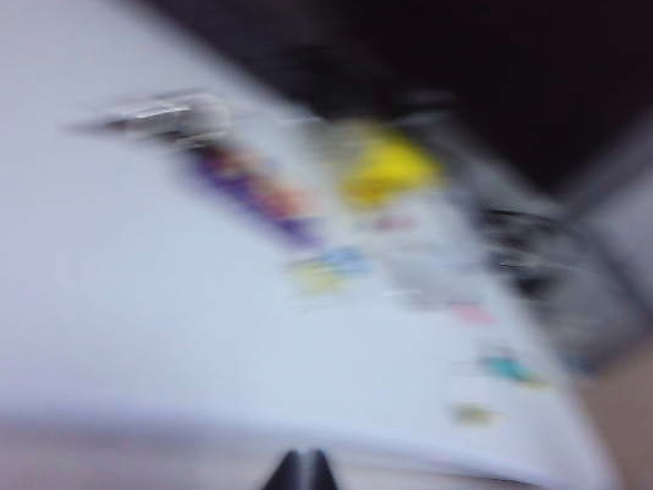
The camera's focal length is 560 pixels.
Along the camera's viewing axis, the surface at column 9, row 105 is 27.8 cm out.
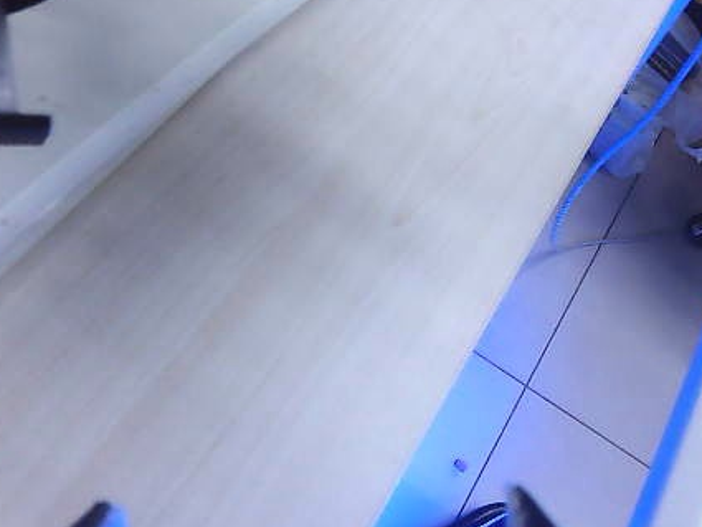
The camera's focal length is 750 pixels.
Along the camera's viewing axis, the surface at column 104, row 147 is 26.8 cm out.
